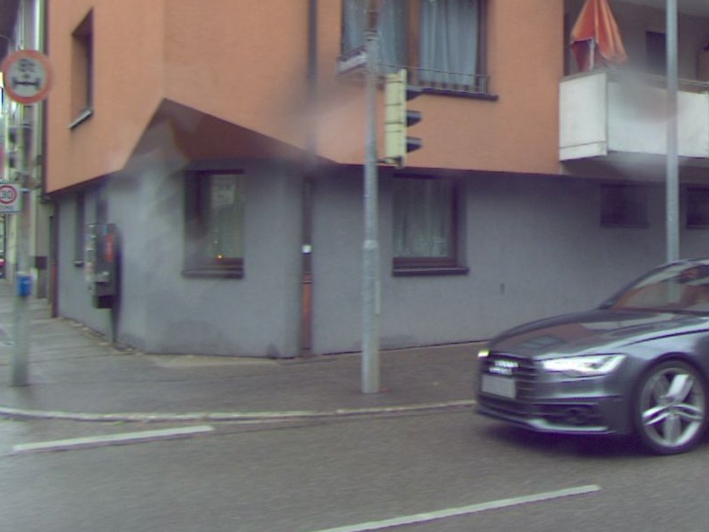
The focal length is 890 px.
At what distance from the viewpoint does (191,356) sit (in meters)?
11.5

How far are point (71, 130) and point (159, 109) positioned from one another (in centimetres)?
588

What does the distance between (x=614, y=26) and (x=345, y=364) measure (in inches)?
238

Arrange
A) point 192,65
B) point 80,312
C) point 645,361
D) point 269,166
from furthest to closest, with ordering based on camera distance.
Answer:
point 80,312, point 269,166, point 192,65, point 645,361

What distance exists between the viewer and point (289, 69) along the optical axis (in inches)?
433

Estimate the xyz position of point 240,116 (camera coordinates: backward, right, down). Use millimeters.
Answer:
(-10766, -1321, -1705)

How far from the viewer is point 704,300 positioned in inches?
330

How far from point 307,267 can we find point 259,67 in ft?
8.20

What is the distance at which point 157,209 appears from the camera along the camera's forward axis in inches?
479

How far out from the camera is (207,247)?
493 inches

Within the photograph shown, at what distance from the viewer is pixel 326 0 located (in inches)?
439

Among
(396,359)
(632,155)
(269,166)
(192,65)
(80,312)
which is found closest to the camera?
(192,65)

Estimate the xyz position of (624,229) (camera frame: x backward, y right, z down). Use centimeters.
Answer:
(-1384, 436, -54)

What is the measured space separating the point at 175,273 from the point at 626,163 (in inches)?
268

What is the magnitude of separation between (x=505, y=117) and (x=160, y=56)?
15.5 feet

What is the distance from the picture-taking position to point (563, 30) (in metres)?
13.9

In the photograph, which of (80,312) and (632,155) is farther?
(80,312)

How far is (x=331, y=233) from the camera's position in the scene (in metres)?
11.7

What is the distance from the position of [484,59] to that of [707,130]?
363 centimetres

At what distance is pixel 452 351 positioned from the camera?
37.4 ft

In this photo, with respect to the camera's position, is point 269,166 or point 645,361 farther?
point 269,166

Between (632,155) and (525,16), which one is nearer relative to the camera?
(525,16)

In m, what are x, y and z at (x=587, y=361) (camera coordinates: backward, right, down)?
(-6.45, 1.73, 0.69)
